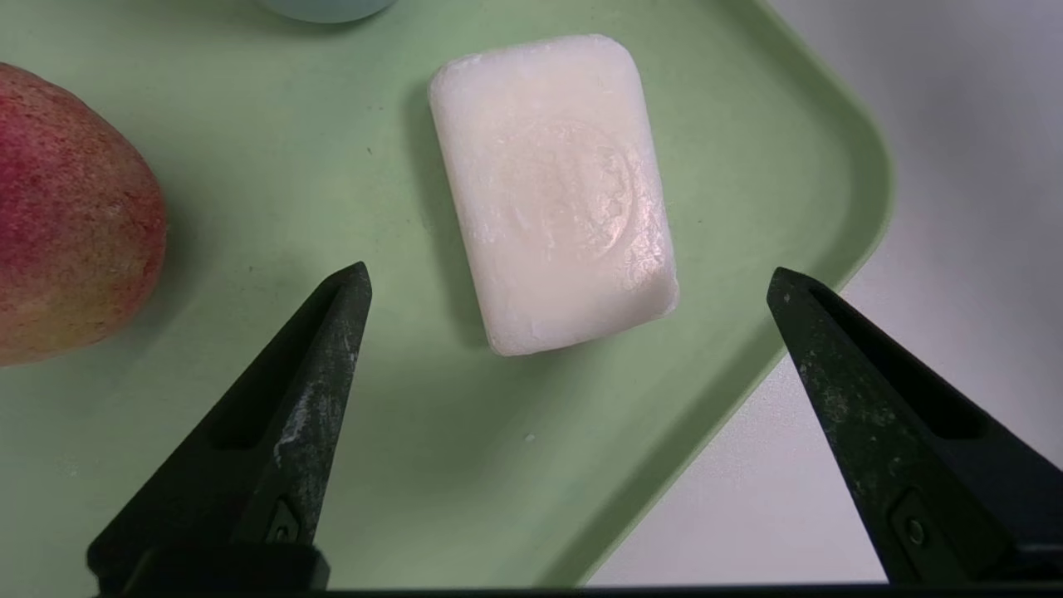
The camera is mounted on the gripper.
Question: What's the white soap-like block's width? Report lengths in inches. Roughly is fine. Tell me briefly.
Answer: The white soap-like block: about 2in.

Question: The white soap-like block: how long? Report lengths in inches. Roughly is fine. Answer in a sentence.
Answer: It comes to about 3in.

Question: What distance is the pink-red peach from the camera at? Report lengths in inches. Roughly is fine. Answer in a sentence.
Answer: Its depth is about 5in.

Question: Could you estimate how far the white soap-like block is from the camera? Report lengths in inches. Roughly is fine. Tell me briefly.
Answer: Close to 6in.

Question: Work out how far the pale green tray is from the camera's viewpoint. Report lengths in inches. Roughly is fine. Tell me briefly.
Answer: Roughly 7in.

